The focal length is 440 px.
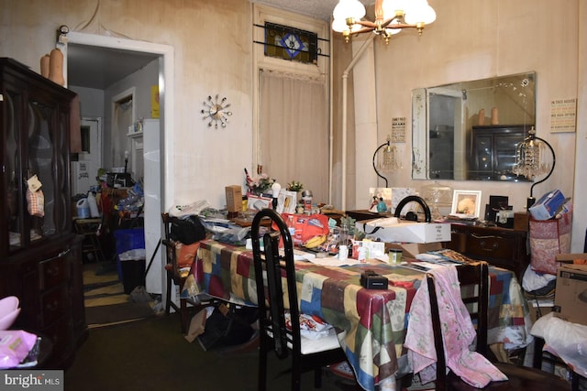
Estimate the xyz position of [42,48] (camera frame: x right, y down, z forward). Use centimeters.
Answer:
(-205, -120, 357)

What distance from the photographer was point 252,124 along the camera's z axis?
4738 mm

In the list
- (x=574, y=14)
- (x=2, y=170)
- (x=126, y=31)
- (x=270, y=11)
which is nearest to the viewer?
(x=2, y=170)

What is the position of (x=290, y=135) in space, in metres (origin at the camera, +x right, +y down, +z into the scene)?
(-0.04, -0.69, 5.09)

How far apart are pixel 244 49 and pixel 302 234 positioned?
8.54 ft

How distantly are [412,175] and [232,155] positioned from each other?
6.19 feet

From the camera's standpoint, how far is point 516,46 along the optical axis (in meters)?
3.64

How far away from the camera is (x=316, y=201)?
5.35 meters

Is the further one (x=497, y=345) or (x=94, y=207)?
(x=94, y=207)

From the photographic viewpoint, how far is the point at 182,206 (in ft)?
13.7

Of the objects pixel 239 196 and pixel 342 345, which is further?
pixel 239 196

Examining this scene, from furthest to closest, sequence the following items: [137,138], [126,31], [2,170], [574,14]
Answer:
1. [137,138]
2. [126,31]
3. [574,14]
4. [2,170]

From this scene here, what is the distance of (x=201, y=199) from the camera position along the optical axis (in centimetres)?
438

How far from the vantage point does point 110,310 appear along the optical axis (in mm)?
4215

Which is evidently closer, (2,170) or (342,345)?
(342,345)

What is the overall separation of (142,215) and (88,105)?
10.6 ft

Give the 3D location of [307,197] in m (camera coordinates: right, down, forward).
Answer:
(0.14, 0.02, 4.39)

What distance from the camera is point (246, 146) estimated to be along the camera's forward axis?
467 centimetres

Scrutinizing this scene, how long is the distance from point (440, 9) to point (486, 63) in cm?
78

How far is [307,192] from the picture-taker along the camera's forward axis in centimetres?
444

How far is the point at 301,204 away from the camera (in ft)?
14.1

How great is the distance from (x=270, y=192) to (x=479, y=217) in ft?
6.40

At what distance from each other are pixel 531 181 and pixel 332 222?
176cm
